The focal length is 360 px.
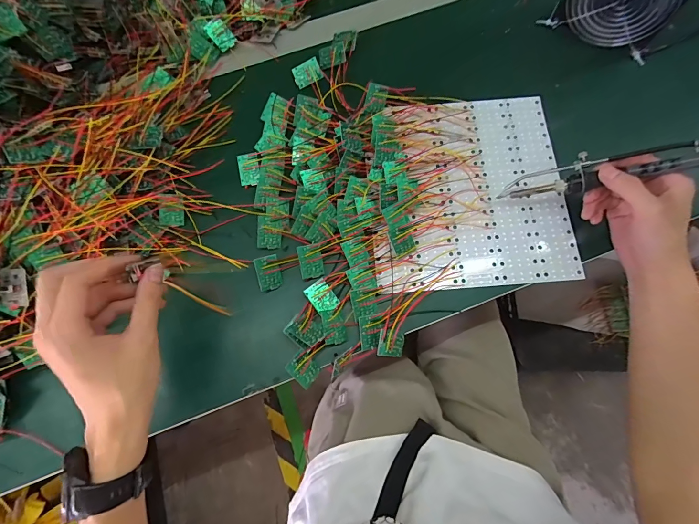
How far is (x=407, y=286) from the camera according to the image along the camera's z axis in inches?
15.53

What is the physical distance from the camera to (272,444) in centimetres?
102.1

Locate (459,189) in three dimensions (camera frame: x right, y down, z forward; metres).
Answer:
(0.130, -0.085, 0.424)

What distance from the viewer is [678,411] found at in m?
0.326

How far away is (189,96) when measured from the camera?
455 millimetres

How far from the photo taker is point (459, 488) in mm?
427

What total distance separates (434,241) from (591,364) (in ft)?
3.148

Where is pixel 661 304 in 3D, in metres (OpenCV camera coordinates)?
(0.304, 0.042, 0.350)

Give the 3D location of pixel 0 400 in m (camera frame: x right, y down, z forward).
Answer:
(-0.341, 0.135, 0.351)

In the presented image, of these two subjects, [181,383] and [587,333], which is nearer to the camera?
[181,383]

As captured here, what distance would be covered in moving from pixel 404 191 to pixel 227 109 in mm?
251

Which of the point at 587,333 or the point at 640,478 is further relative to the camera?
the point at 587,333

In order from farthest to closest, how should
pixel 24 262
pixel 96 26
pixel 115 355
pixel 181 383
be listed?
1. pixel 96 26
2. pixel 181 383
3. pixel 24 262
4. pixel 115 355

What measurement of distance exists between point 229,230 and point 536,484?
0.471 metres

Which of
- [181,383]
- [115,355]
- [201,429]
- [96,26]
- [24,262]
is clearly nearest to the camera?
[115,355]

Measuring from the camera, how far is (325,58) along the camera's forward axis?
0.470 metres

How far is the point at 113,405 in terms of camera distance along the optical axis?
267 millimetres

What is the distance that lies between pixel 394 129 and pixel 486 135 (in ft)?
0.387

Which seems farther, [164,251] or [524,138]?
[524,138]

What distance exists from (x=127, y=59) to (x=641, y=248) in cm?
65.8

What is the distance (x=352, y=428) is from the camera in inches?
18.26

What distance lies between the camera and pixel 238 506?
95.9 cm

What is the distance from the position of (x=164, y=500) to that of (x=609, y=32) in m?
1.374
